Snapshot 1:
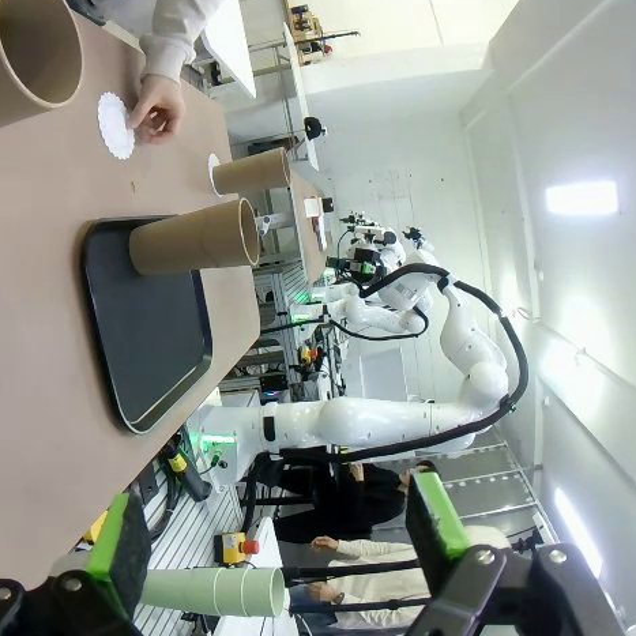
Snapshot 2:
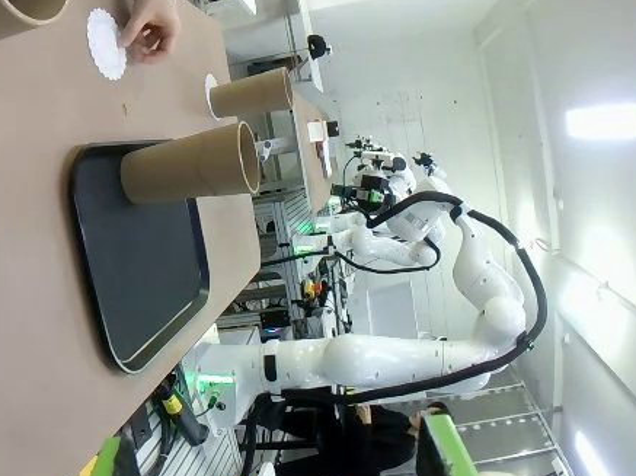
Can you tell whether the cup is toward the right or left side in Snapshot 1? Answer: Left.
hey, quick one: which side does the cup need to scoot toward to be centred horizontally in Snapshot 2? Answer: Right.
